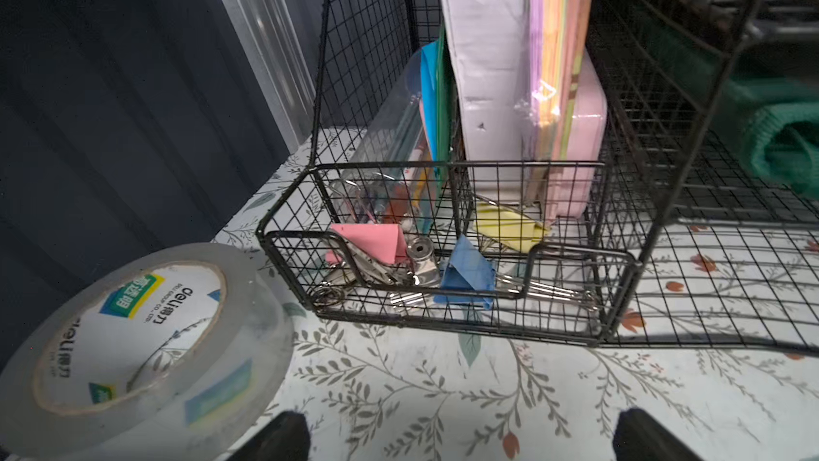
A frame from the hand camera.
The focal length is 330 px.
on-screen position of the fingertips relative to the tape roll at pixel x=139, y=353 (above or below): Below.
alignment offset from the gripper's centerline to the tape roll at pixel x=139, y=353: 19.6 centimeters to the left; 6.2 centimeters down.
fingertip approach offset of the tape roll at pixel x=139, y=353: 8.8 centimeters.
